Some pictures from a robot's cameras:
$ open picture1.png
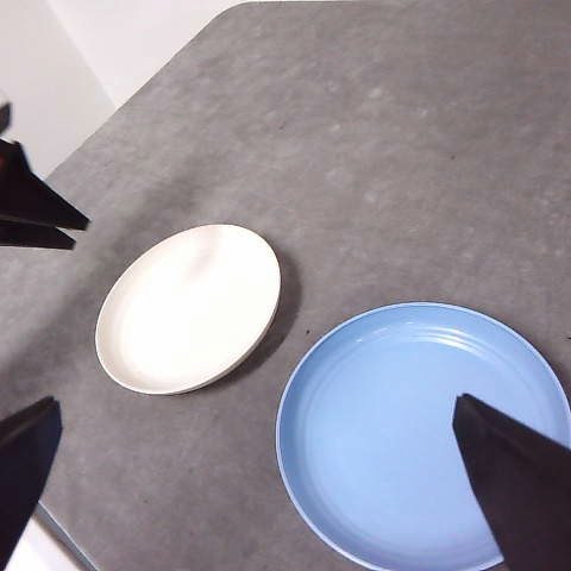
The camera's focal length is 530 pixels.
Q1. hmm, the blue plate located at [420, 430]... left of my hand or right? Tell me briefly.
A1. Should be right.

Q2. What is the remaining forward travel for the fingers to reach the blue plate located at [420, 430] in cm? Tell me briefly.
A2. 21.8 cm in the pointing direction.

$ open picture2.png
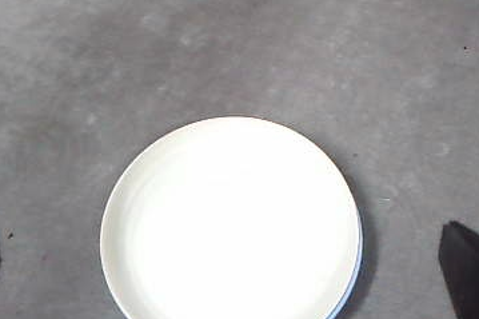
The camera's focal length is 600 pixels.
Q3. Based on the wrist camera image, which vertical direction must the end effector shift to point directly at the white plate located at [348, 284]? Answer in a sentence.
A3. Shift down, then it points at the white plate located at [348, 284].

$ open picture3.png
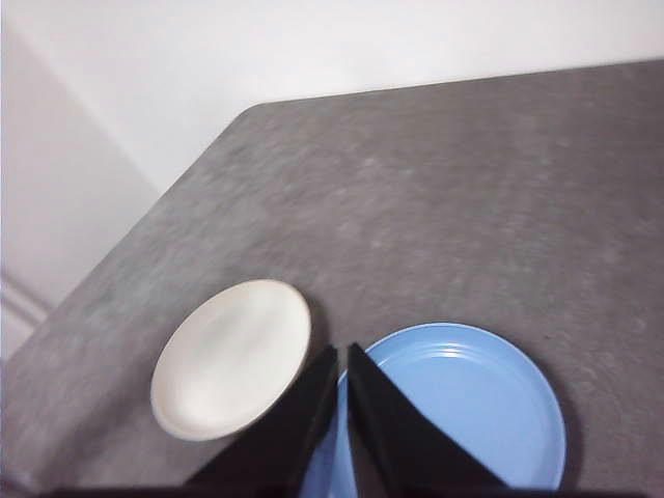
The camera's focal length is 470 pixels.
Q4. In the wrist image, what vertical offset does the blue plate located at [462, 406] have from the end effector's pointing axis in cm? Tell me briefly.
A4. Nudge it 20.0 cm down.

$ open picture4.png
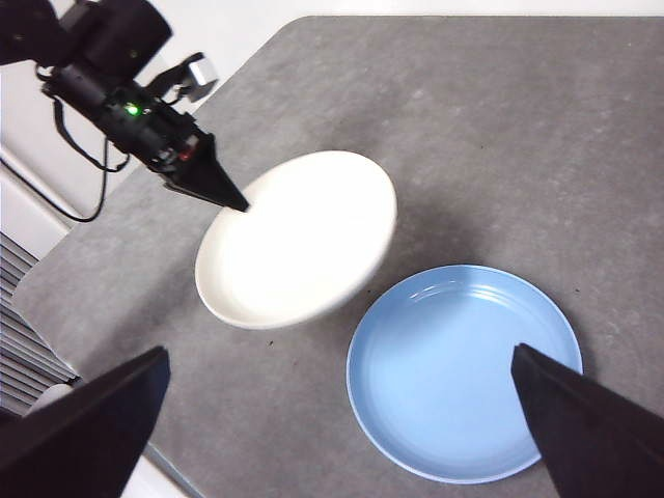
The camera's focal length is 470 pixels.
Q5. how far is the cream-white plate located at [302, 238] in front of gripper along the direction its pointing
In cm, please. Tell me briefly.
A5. 31.0 cm from the fingertips.

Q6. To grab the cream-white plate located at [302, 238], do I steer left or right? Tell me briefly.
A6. Left.

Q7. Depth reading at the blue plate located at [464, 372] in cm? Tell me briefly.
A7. Roughly 41.7 cm from the viewpoint.

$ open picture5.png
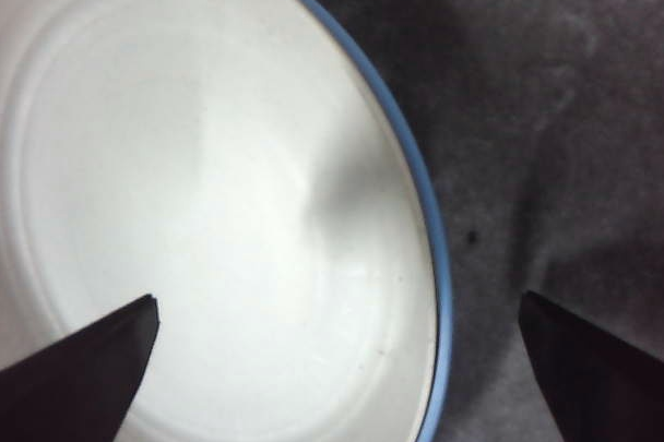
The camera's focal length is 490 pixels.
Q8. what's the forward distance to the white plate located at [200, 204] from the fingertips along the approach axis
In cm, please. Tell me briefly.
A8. Looks like 5.9 cm.

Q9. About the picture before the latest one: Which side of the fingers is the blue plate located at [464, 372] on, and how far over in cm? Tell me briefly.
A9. Estimate: 11.0 cm to the right.

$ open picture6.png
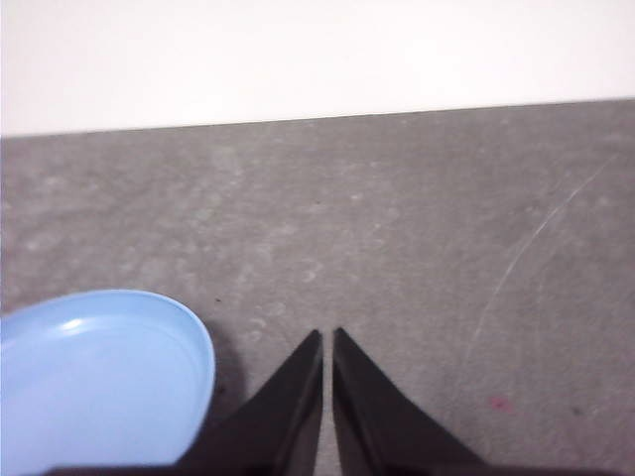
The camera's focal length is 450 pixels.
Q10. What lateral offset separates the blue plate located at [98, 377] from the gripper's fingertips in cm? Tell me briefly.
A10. Best guess: 14.2 cm to the left.

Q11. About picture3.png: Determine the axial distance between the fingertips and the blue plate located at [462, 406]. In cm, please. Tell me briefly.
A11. Around 22.1 cm to go.

